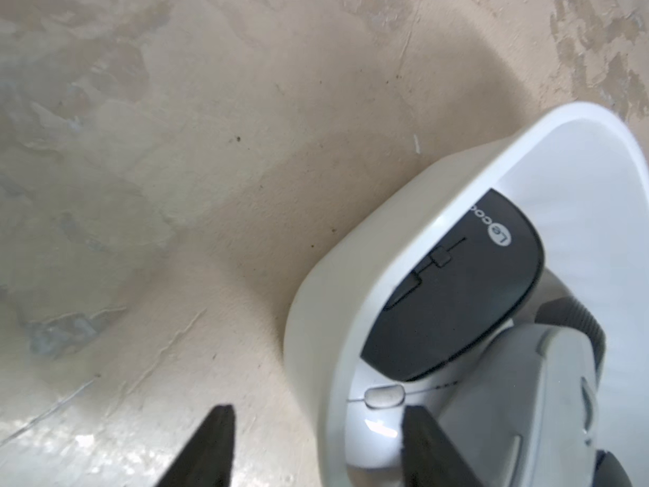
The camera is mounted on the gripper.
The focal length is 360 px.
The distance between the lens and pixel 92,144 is 11.2 cm.
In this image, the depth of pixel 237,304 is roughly 13.7 cm.
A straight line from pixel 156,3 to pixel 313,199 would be 8.5 cm long.
